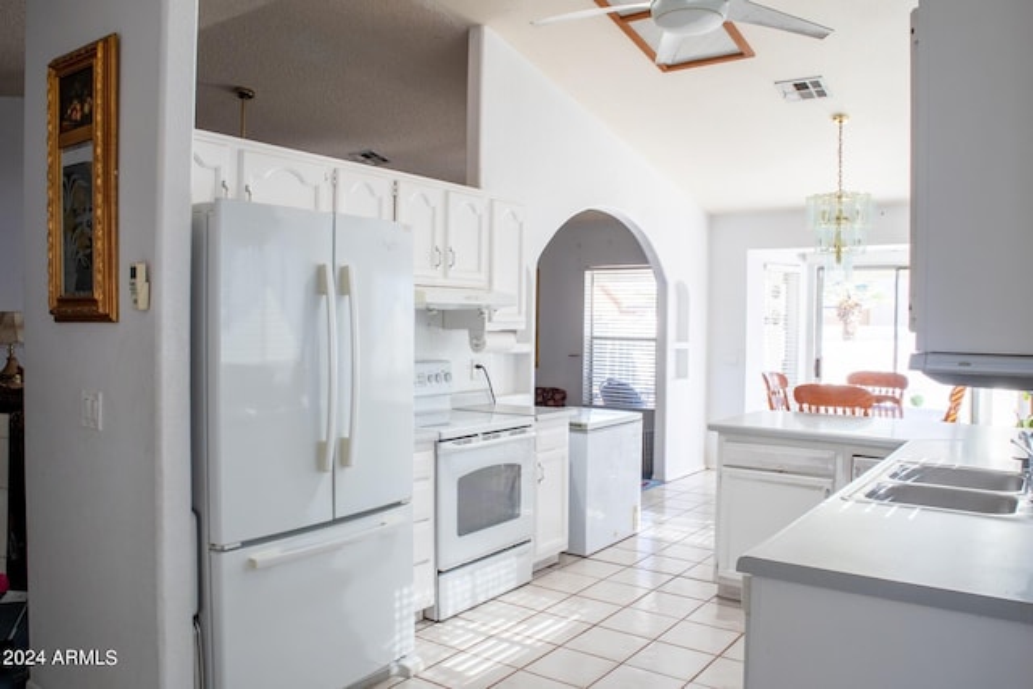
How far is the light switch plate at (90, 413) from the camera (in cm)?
256.2
